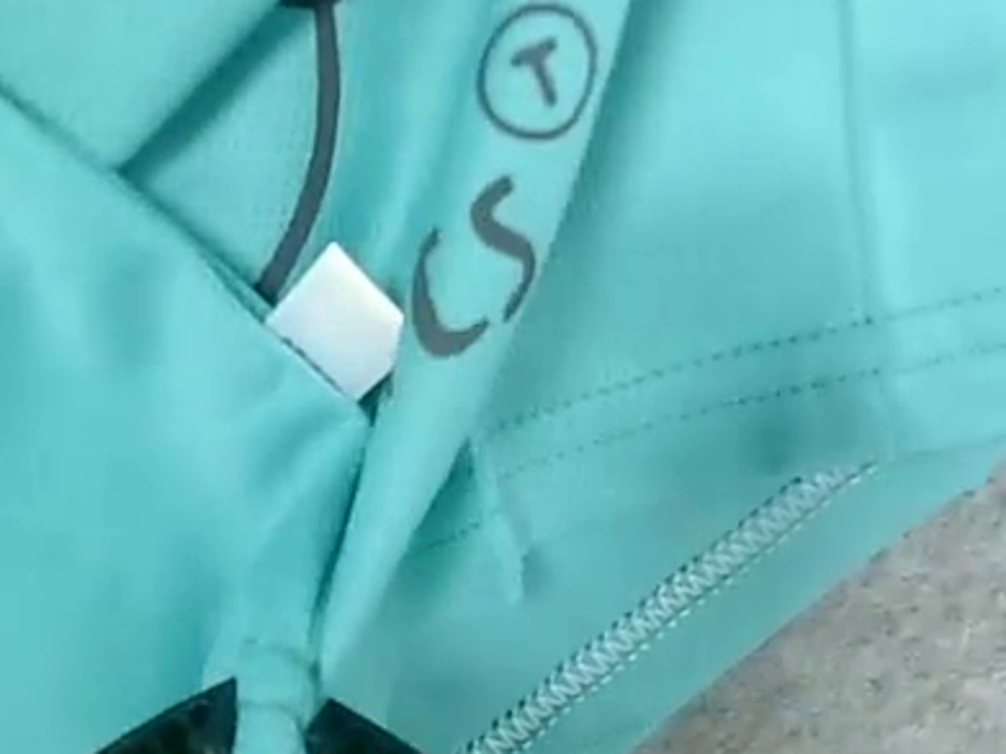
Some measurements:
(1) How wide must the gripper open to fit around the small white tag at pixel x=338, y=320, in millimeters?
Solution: Approx. 14 millimeters.
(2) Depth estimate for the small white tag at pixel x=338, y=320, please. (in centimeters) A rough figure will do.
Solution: Approx. 13 centimeters.
